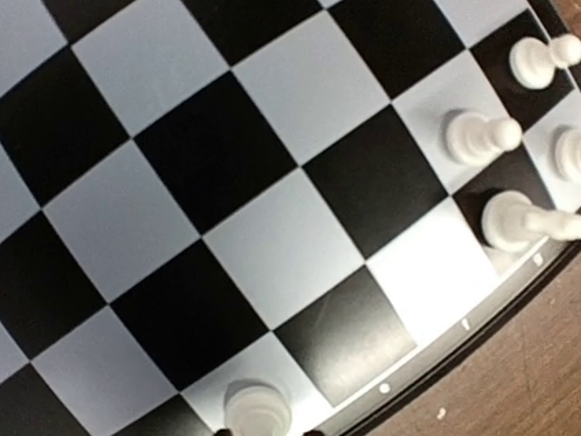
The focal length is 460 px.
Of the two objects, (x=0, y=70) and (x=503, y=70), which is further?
(x=503, y=70)

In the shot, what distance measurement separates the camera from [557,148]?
0.131m

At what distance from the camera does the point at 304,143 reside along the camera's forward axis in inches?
4.74

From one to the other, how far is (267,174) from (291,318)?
3.9 cm

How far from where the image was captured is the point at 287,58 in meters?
0.118

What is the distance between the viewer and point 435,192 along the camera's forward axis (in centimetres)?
12.7

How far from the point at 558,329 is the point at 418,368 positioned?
71 mm

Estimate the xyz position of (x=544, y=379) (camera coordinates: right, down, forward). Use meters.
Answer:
(0.101, 0.063, 0.157)

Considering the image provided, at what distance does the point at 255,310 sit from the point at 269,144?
44mm

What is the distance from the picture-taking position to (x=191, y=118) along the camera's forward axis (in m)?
0.116

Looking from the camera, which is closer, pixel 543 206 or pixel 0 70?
pixel 0 70

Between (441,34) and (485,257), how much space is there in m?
0.067

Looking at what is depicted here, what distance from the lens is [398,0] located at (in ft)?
0.399

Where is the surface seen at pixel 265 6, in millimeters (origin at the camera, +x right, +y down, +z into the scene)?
(-6, -57, 116)

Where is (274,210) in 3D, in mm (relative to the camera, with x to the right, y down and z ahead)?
(-4, -2, 121)

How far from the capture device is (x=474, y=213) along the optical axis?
129 mm

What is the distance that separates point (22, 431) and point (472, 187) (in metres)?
0.154

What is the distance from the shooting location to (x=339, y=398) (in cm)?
12.7

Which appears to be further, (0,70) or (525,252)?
(525,252)

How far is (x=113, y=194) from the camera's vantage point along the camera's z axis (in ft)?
0.375

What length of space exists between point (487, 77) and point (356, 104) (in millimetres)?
44
